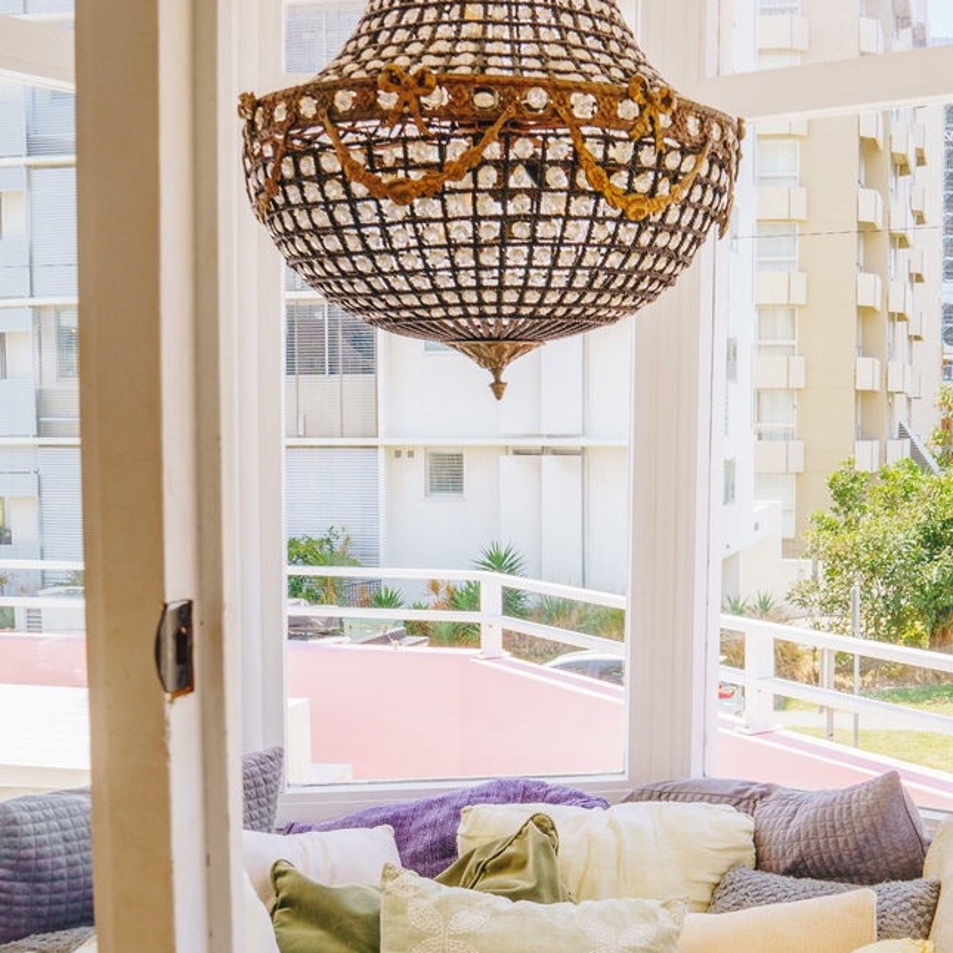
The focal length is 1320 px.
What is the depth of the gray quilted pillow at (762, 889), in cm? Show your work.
Edge pixels: (711, 897), (936, 910)
True span ≈ 35.8 cm
Span in pixels = sqrt((936 - 711)^2 + (910 - 897)^2) = 225 px
Depth = focal length * true span / span in pixels = 1320 * 35.8 / 225 = 210.0 cm
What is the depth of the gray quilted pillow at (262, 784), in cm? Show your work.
Edge pixels: (262, 750), (262, 831)
True span ≈ 14.5 cm
Span in pixels = 831 - 750 = 81 px
Depth = focal length * true span / span in pixels = 1320 * 14.5 / 81 = 236.3 cm
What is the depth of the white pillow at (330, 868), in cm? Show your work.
Edge pixels: (245, 871), (399, 865)
True span ≈ 25.5 cm
Span in pixels = sqrt((399 - 245)^2 + (871 - 865)^2) = 154 px
Depth = focal length * true span / span in pixels = 1320 * 25.5 / 154 = 218.6 cm
